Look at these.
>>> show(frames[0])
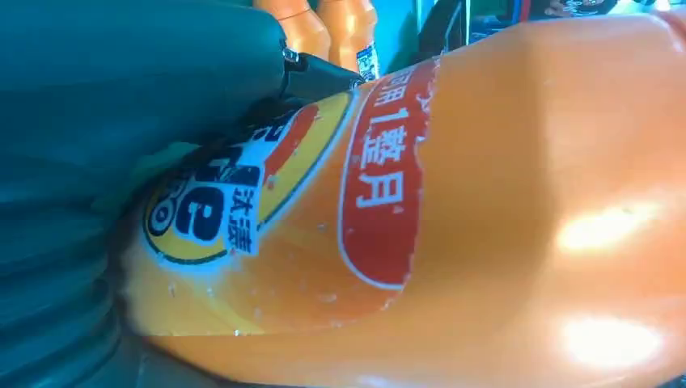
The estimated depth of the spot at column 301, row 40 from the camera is 31.1 cm.
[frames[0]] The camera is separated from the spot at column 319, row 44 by 32.6 cm.
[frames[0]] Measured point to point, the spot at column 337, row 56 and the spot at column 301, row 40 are 9.6 cm apart.
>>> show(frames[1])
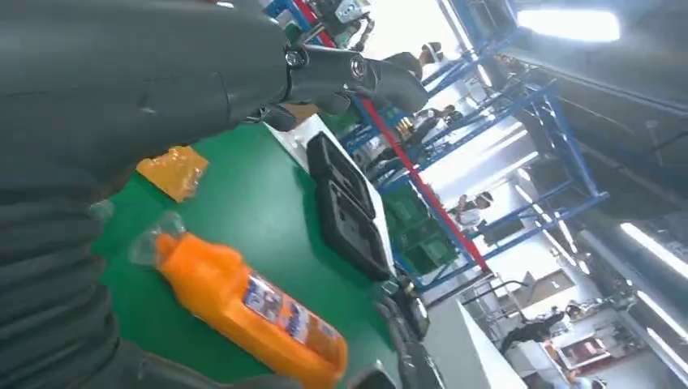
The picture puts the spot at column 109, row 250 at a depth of 32.8 cm.
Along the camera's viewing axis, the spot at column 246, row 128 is 72.3 cm out.
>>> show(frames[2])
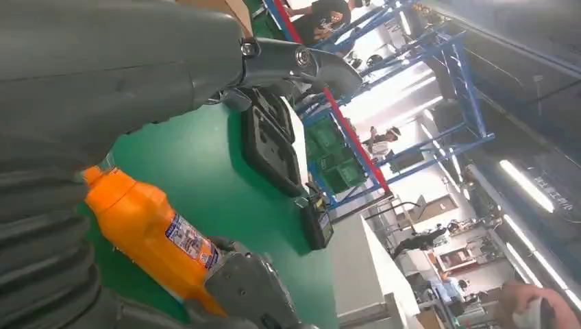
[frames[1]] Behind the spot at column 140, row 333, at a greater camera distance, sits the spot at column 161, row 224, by 7.1 cm.
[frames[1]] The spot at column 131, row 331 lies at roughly 30.4 cm from the camera.
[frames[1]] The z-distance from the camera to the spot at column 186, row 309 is 35.9 cm.
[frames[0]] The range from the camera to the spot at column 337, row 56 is 39.9 cm.
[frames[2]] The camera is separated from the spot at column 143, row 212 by 30.5 cm.
